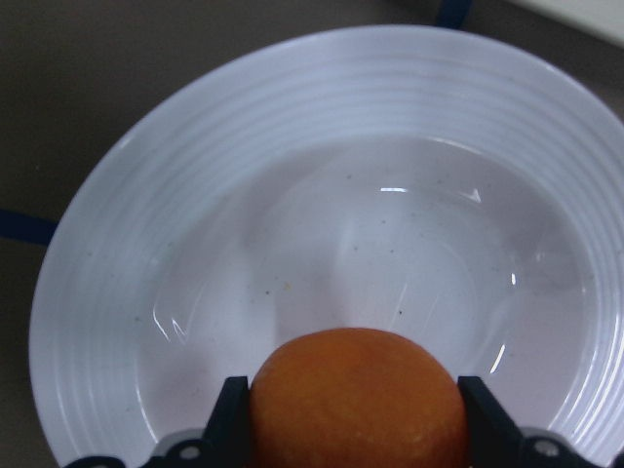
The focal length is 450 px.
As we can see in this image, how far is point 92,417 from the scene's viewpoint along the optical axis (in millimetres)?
151

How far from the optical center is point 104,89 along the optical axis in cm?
14.7

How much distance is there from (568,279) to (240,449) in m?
0.129

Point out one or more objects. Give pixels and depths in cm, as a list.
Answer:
- orange (356, 400): 12.3 cm
- white ridged plate (118, 293): 14.3 cm

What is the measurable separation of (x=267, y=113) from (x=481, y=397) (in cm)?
10.3

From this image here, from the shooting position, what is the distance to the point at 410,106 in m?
0.133

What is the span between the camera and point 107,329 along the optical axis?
14.6 cm

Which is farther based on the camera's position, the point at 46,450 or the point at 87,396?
the point at 46,450

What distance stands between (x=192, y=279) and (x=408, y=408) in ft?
0.278

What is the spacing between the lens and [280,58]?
12.0 centimetres

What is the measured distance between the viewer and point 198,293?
0.539 feet

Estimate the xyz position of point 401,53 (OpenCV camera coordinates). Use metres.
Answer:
(0.024, -0.050, 0.125)

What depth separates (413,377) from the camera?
0.426 feet

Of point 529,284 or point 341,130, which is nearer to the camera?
point 341,130

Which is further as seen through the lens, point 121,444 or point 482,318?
point 482,318

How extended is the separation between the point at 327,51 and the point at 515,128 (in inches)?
2.47

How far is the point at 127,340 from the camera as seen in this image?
15.3 cm

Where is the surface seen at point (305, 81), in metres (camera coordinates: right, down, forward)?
(-0.002, -0.043, 0.125)
